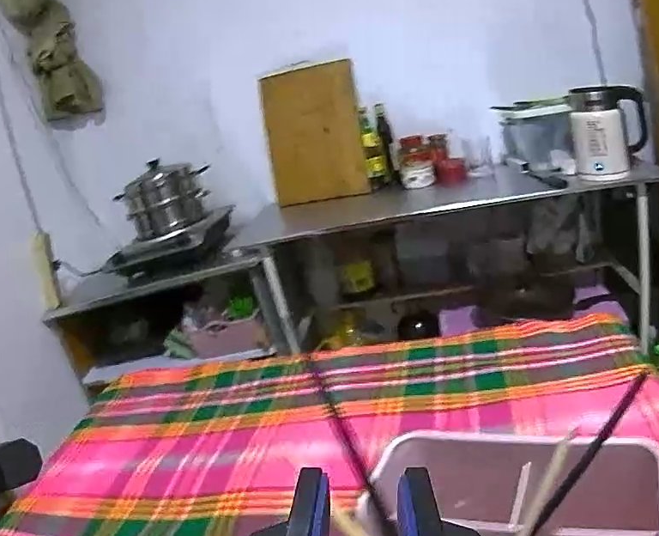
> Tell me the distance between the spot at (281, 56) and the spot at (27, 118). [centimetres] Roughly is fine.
85 centimetres
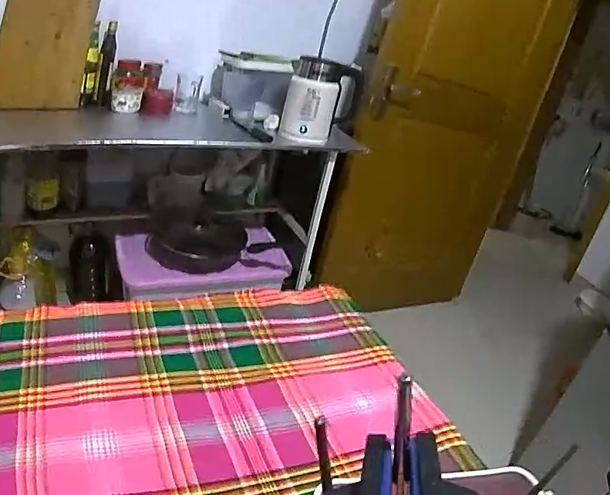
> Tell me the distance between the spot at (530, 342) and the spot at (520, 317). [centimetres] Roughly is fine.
21 centimetres
